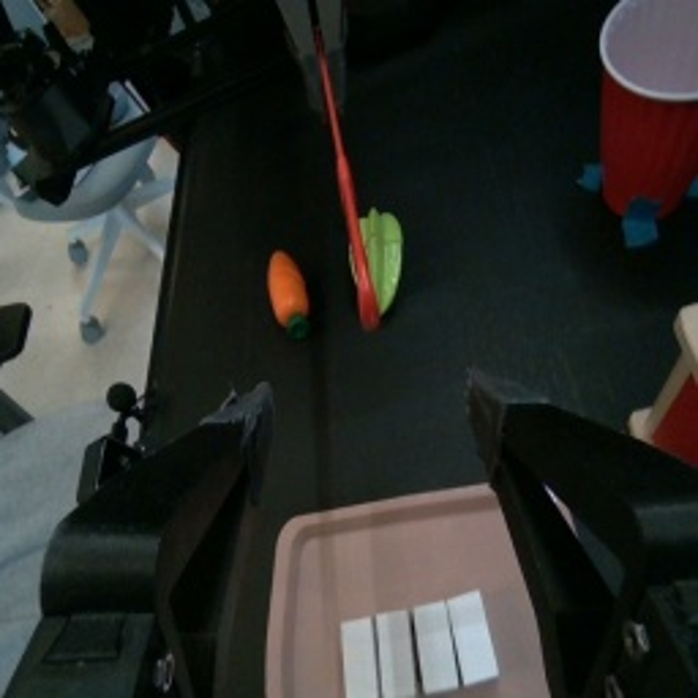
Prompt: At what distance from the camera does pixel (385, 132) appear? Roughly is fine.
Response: Maybe 21 in.

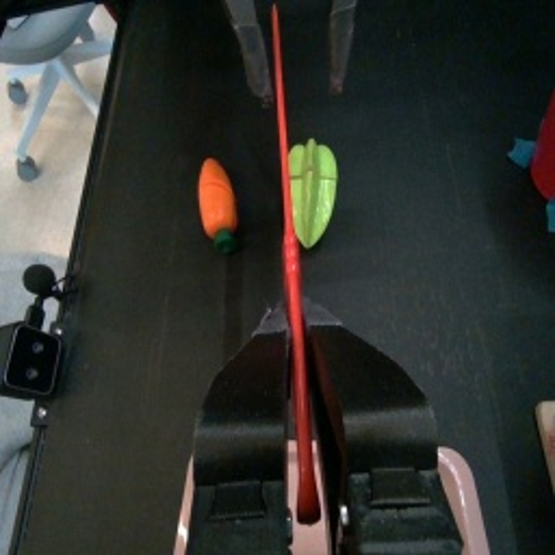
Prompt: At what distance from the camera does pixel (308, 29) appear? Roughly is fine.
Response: Maybe 18 in.

